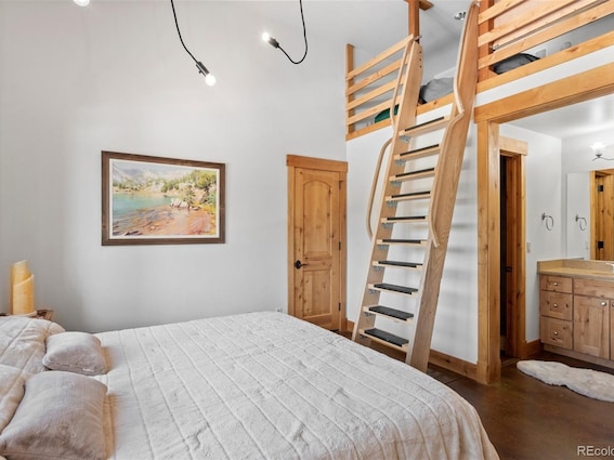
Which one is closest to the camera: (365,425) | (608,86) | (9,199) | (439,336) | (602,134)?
(365,425)

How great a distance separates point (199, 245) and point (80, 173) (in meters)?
1.15

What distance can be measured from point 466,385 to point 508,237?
1.65m

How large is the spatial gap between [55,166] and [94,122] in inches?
18.4

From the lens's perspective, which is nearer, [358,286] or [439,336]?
[439,336]

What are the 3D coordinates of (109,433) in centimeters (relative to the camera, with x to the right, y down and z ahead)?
(-64, 66, 116)

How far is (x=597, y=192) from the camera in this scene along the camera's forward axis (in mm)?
4012

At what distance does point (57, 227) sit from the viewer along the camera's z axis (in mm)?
2824

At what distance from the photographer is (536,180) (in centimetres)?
384

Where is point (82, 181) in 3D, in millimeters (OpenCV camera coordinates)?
(-1832, -398, 2905)

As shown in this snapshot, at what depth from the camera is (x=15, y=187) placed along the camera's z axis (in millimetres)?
2681

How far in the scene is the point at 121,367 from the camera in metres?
1.71

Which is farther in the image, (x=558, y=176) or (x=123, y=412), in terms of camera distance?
(x=558, y=176)

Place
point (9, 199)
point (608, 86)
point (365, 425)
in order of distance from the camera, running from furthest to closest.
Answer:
point (9, 199) → point (608, 86) → point (365, 425)

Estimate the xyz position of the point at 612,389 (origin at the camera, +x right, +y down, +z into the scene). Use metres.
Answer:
(2.33, 1.22, 2.78)

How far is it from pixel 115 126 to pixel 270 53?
1.78 m

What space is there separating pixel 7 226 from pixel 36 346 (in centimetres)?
154

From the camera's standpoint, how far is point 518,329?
3607 millimetres

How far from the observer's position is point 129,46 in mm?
3099

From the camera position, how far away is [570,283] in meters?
3.54

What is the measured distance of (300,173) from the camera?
405 centimetres

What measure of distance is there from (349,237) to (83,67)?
3110mm
